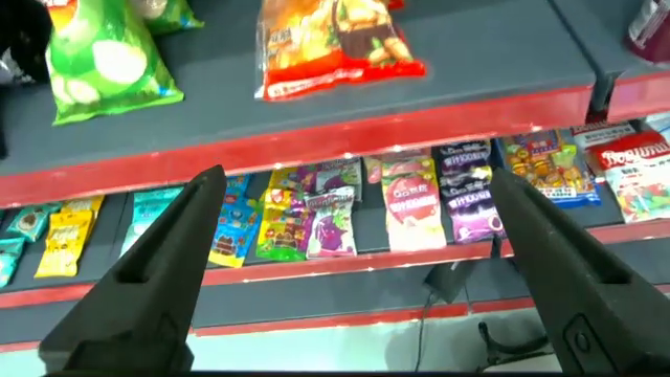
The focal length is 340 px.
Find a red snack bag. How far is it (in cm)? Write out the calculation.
Position in the image: (331, 43)
Opposite edges: (259, 50), (408, 50)
Size in the image = 408 - 259 = 149 px
Real size ~ 16.1 cm
Distance = focal length * real size / size in the image = 340 * 16.1 / 149 = 36.7 cm
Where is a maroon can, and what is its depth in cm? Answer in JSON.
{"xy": [647, 38], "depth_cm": 31.3}
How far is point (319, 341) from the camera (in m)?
1.067
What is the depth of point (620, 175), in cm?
66.6
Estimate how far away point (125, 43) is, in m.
0.371
